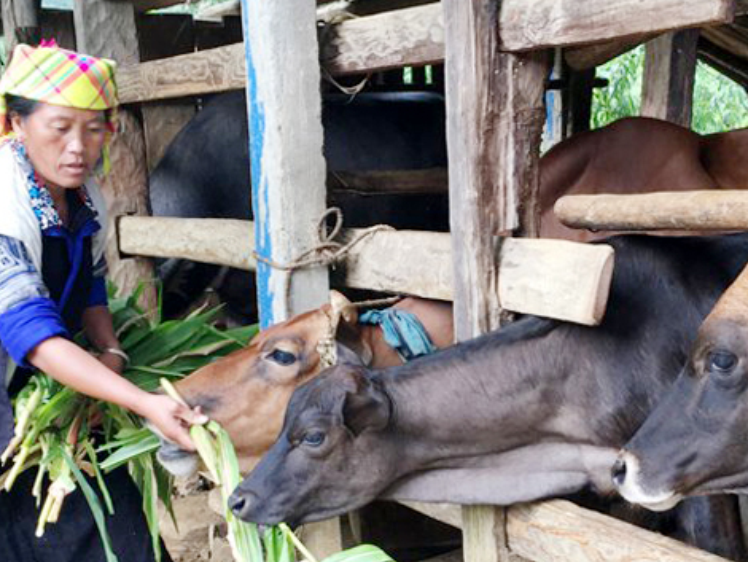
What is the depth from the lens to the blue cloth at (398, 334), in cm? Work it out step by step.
Edge pixels: (376, 308), (426, 355)
Physical size across the line of sight ≈ 20.1 cm
Size in pixels = √((426 − 376)² + (355 − 308)²) = 69 px
Focal length ≈ 1290 px
Distance from the camera = focal length × physical size / size in pixels = 1290 × 20.1 / 69 = 375.8 cm
